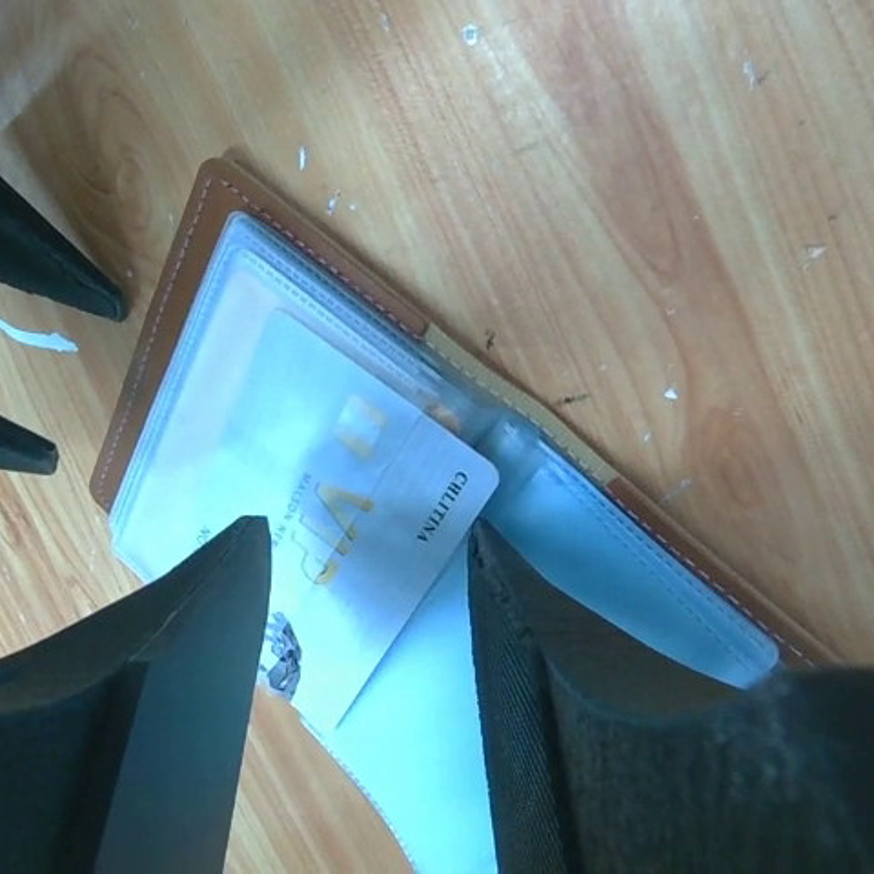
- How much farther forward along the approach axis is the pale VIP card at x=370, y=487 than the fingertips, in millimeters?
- 9 millimeters
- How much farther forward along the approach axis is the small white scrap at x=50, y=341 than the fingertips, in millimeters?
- 69 millimeters
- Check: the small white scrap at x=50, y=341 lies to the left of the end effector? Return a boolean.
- true
